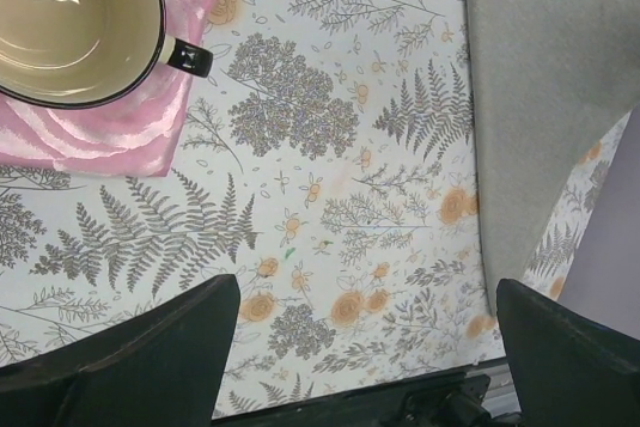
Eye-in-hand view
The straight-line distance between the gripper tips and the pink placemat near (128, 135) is 22.2 centimeters.
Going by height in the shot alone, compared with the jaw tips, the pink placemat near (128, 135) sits higher.
